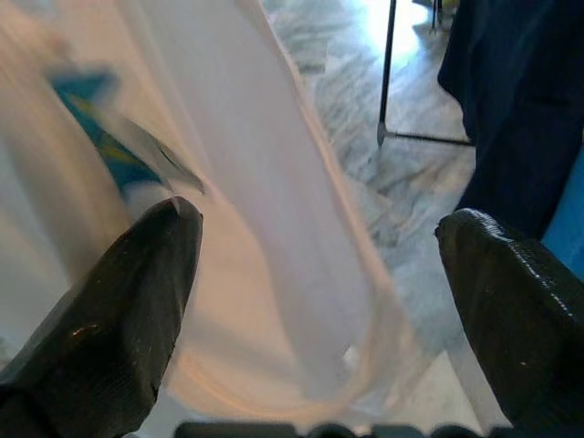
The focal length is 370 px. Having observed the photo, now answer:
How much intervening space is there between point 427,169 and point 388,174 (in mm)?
105

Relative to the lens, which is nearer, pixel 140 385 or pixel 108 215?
pixel 140 385

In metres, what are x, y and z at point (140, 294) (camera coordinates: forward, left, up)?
(0.066, 0.027, -0.014)

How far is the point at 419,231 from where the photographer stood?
0.90m

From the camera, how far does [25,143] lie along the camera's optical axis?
80mm

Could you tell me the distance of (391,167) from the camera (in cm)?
104.2

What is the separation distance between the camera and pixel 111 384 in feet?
0.20

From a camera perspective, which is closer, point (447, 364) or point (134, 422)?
point (134, 422)

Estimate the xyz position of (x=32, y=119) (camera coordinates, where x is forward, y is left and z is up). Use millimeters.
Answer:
(80, 57, 21)

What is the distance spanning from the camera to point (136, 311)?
0.209ft

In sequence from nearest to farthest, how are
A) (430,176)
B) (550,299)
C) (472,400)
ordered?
(550,299), (472,400), (430,176)

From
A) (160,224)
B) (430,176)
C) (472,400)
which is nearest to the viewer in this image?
(160,224)

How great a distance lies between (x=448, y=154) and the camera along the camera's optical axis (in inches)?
40.32

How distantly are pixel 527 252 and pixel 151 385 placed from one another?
3.04 inches

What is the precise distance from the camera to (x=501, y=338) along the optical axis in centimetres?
7.5

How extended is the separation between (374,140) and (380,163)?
107mm

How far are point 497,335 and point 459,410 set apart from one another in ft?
2.32

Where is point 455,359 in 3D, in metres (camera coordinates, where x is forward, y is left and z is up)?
(0.706, -0.313, -0.279)

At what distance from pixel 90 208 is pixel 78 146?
1.5 centimetres

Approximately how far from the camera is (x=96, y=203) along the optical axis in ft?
0.29

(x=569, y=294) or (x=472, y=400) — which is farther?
(x=472, y=400)

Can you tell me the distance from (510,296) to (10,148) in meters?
0.11

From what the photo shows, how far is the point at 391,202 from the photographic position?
967 millimetres
